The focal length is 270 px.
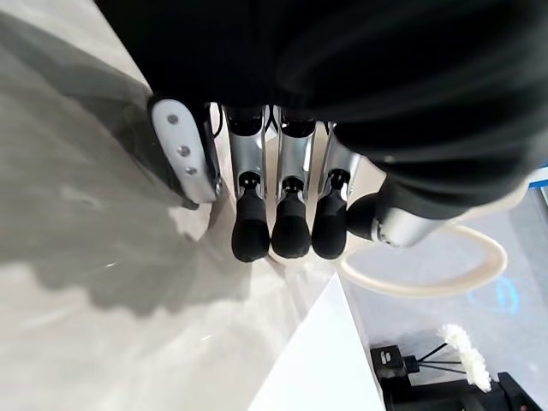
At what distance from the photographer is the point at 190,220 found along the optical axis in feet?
0.391

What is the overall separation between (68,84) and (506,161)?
132 millimetres

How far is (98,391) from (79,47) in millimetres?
118

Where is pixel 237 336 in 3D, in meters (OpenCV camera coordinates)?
(-0.018, 0.049, 0.115)

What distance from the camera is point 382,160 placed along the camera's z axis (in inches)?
2.72

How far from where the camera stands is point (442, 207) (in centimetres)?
7.6

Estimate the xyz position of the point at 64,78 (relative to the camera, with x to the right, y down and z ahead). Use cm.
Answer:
(-7.5, -5.0, 9.2)

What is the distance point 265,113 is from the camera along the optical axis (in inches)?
4.64

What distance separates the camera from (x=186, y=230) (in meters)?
0.115

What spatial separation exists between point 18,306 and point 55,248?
1.6cm

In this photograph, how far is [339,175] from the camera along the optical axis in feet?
0.436

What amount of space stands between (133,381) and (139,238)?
44 mm

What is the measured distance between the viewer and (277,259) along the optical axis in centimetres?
19.3

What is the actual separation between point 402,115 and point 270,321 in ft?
0.400

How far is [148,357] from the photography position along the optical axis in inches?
3.12

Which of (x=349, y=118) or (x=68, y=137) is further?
(x=68, y=137)

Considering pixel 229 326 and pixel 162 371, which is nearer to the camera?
pixel 162 371

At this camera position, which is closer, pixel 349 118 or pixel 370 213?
pixel 349 118

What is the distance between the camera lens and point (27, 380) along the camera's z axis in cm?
6.1

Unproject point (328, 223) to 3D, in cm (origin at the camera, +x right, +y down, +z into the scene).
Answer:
(2.3, 0.0, 12.5)

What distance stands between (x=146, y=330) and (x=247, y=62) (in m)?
0.081
